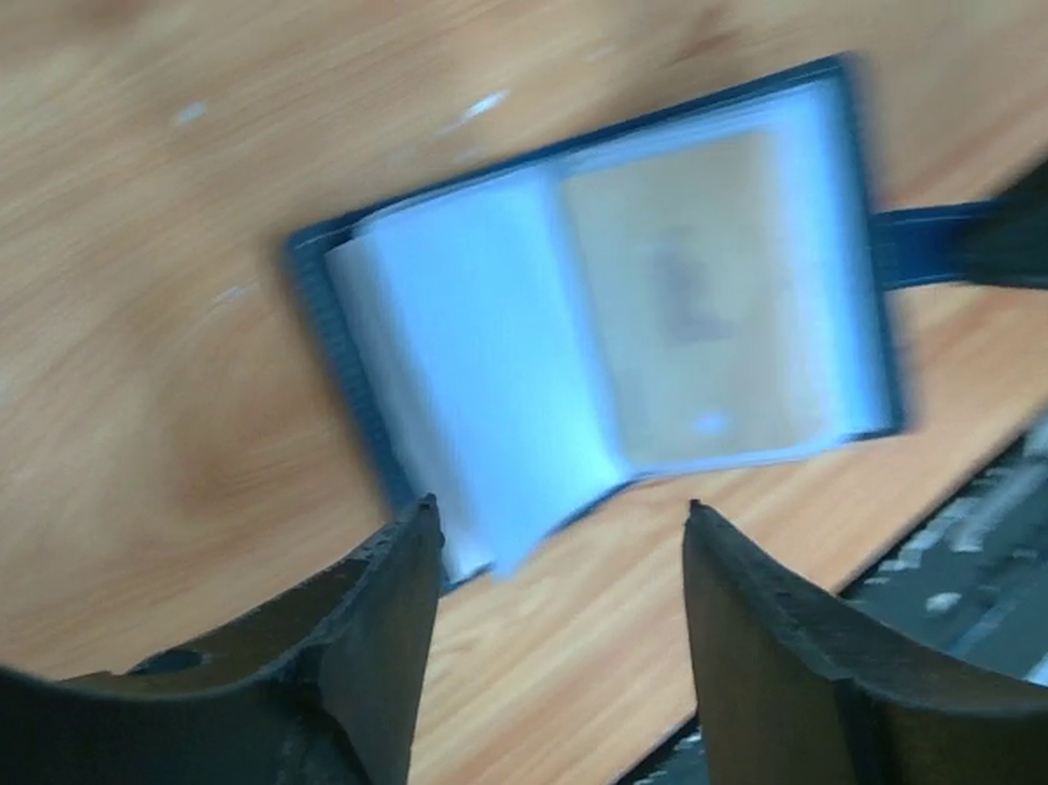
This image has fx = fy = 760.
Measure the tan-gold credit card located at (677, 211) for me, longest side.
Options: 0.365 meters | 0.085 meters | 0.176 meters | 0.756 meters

0.085 meters

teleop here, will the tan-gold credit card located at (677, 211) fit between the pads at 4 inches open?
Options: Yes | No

Yes

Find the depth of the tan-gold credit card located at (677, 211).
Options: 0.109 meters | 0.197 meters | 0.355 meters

0.197 meters

